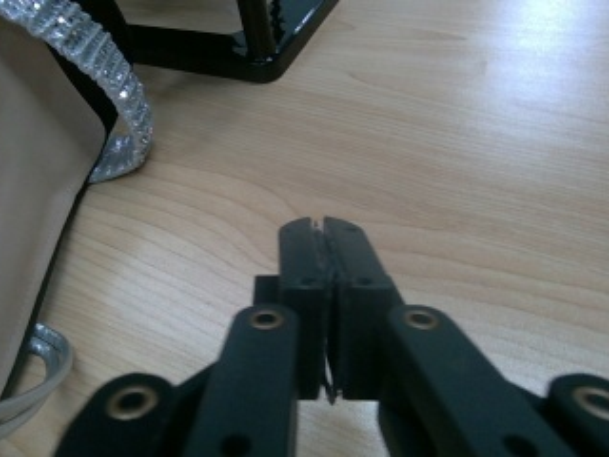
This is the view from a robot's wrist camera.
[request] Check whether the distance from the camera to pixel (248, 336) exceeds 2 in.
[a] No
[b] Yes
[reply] b
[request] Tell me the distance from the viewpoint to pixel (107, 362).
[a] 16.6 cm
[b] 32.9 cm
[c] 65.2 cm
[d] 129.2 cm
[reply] a
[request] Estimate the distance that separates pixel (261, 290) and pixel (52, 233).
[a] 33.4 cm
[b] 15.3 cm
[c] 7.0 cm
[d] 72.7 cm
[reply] b
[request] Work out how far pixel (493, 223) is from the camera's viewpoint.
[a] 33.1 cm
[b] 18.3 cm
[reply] b
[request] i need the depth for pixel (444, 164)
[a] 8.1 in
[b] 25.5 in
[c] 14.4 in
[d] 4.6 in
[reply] a
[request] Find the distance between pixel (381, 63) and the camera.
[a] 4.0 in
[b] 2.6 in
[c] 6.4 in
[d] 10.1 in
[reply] d
